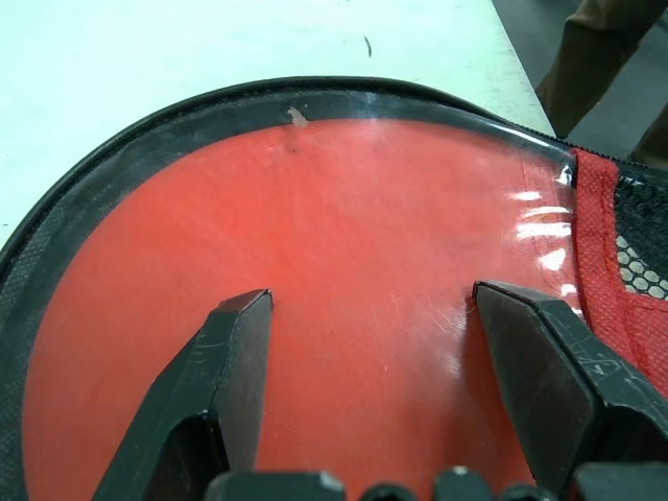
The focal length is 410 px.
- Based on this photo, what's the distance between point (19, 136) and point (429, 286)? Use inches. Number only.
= 5.5
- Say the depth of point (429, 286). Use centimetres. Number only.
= 11.4
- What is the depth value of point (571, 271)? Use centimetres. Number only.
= 11.3
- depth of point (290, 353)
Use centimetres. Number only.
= 10.5
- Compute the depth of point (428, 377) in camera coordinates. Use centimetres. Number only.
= 10.4
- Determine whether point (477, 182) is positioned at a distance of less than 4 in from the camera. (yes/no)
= No
